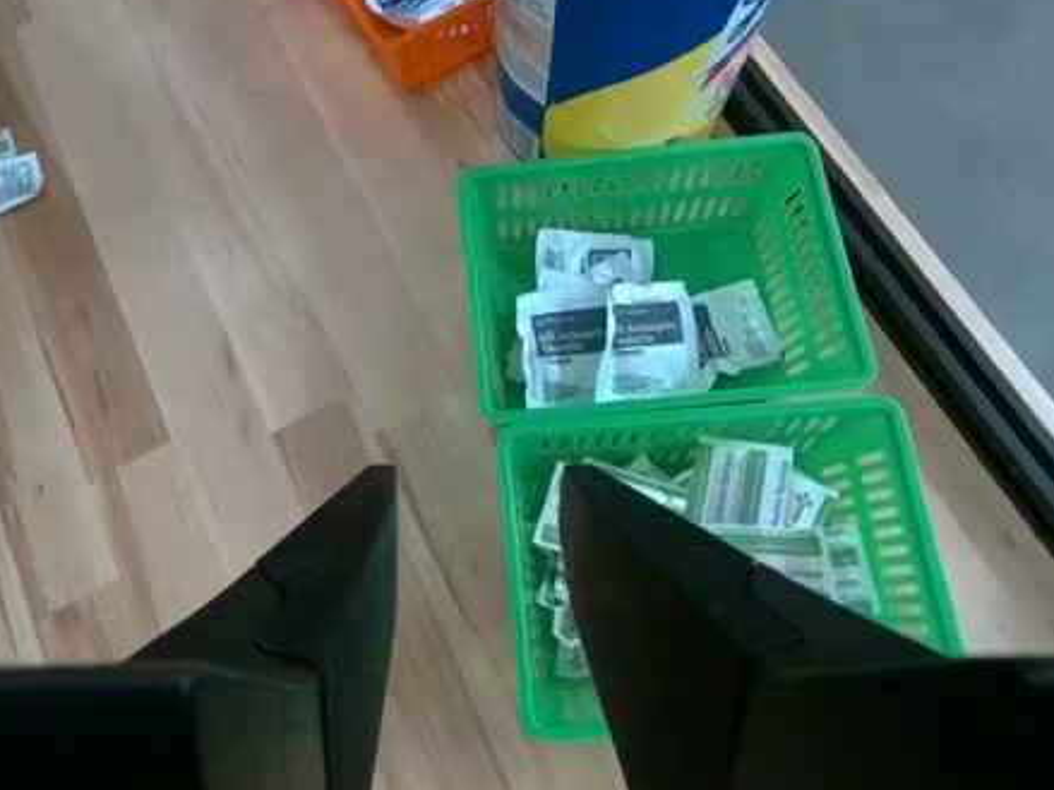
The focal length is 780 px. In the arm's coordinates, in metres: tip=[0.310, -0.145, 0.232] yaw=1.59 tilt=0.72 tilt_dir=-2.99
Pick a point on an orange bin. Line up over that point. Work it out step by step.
Orange bin: pixel (426, 51)
Spot straight below the gripper: (505, 584)
Offset right in the picture: about -0.030 m
Offset up in the picture: about 0.260 m
Picture right, in the arm's axes = (cos(yaw), sin(yaw)) = (cos(1.59), sin(1.59)) = (-0.019, 1.000)
Picture up, in the arm's axes = (-sin(yaw), cos(yaw)) = (-1.000, -0.019)
Move = offset right * picture right + offset up * picture up = -0.030 * (-0.019, 1.000) + 0.260 * (-1.000, -0.019) = (-0.259, -0.035) m
Goal = tip + move = (0.310, -0.145) + (-0.259, -0.035) = (0.051, -0.180) m
Distance to move = sqrt((-0.259)^2 + (-0.035)^2) = 0.261 m
Lined up before moving (within 0.02 m)? 0.261 >= 0.02, so no
